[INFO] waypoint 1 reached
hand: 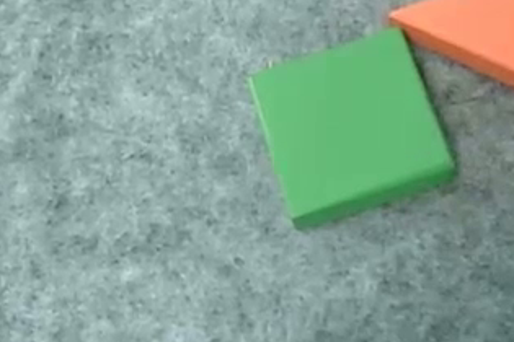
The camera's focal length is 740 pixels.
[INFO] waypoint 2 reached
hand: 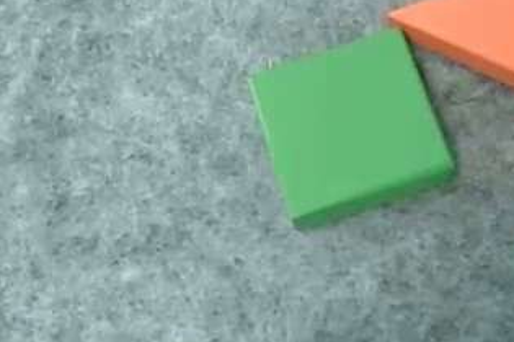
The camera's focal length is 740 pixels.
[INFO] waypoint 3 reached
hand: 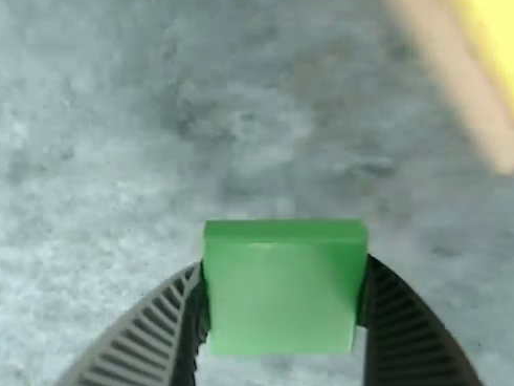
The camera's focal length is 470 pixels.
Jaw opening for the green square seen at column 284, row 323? 3.8 centimeters
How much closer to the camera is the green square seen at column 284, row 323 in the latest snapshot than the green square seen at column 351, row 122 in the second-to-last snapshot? 2.2 centimeters
